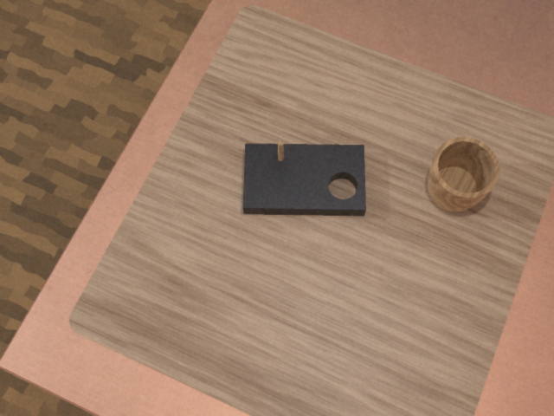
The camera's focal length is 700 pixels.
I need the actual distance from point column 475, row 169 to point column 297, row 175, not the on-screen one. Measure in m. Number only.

0.18

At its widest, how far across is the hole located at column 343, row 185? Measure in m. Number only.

0.03

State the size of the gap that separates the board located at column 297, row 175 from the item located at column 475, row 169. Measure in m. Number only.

0.06

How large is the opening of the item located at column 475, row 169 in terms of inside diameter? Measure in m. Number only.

0.05

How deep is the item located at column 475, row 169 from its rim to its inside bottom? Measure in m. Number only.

0.05

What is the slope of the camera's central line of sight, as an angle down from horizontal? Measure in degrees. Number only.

69

